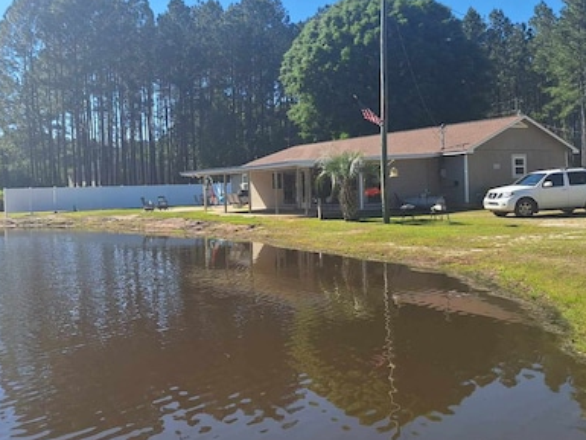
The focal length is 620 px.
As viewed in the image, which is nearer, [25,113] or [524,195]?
[524,195]

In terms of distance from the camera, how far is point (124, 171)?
197 feet

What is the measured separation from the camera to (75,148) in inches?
2299

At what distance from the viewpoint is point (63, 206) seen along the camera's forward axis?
4741 centimetres

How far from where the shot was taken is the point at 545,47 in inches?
2377

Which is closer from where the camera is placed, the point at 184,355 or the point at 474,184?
the point at 184,355

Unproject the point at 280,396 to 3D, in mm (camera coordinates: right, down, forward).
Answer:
(-147, 1993, 7081)

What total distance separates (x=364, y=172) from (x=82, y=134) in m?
38.3

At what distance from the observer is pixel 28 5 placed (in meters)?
55.3

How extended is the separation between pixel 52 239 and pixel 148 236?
4562 mm

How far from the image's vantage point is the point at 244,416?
649cm

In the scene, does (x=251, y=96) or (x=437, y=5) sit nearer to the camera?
(x=437, y=5)

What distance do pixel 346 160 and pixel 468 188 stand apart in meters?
6.97

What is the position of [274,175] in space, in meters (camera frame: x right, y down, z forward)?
(-1.07, -2.53, 35.04)

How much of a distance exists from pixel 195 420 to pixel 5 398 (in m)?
2.47

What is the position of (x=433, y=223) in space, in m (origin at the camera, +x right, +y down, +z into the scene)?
(5.12, 0.09, 23.02)

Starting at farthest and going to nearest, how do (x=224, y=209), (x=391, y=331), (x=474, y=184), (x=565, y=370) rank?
1. (x=224, y=209)
2. (x=474, y=184)
3. (x=391, y=331)
4. (x=565, y=370)

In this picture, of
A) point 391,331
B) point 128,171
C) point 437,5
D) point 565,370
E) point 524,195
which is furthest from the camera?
point 128,171

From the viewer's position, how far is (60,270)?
59.3ft

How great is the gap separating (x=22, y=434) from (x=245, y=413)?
7.37ft

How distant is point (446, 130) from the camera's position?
33.0 metres

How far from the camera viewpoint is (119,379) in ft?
25.4

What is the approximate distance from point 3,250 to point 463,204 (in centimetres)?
2046
